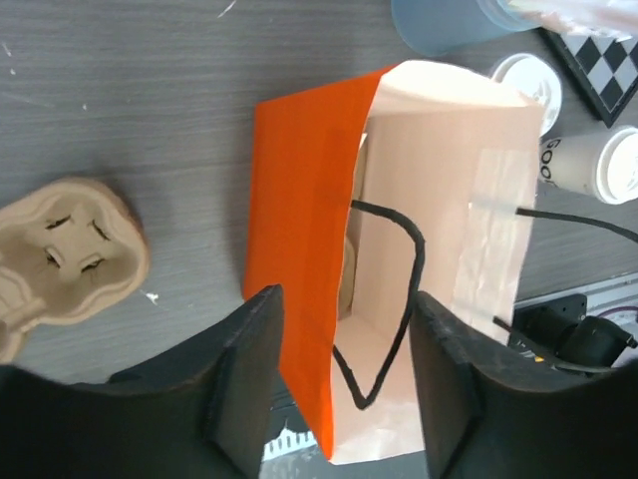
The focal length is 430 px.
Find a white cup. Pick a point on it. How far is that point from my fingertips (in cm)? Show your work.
Where the fingertips would meet: at (344, 294), depth ≈ 14.9 cm
White cup: at (599, 165), depth ≈ 48.7 cm
Forward = object depth - fingertip depth = 48.7 - 14.9 = 33.8 cm
Right of the fingertips ≈ 28.5 cm
Down from the fingertips ≈ -10.6 cm
Total distance = √(forward² + right² + down²) = √(33.8² + 28.5² + (-10.6)²) = 45.5 cm
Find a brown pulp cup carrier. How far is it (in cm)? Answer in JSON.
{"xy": [57, 261], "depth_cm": 36.8}
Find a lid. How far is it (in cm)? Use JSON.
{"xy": [523, 72], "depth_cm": 41.2}
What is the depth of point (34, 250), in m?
0.35
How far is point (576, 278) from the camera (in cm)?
68.1
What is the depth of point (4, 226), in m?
0.32
